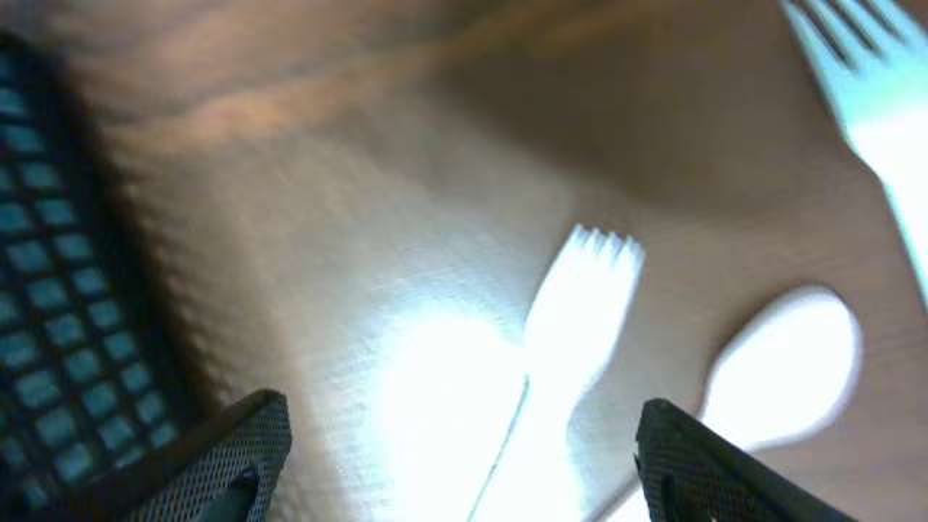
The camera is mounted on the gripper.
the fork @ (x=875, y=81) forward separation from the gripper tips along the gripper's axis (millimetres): 63
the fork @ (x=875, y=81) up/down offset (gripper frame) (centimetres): 6.2 up
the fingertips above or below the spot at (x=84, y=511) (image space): above
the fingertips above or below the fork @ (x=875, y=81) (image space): below
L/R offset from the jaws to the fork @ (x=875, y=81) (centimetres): 11.2 right
